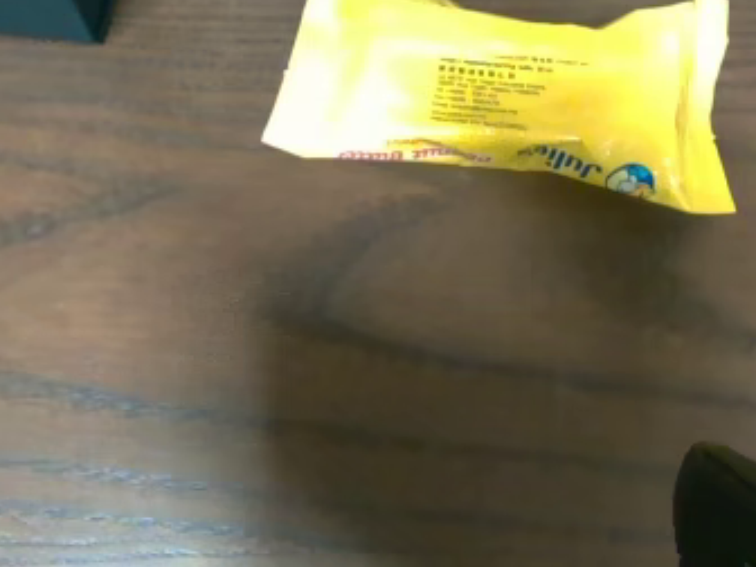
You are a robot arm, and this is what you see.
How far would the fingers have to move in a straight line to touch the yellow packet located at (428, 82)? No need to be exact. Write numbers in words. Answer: fourteen centimetres
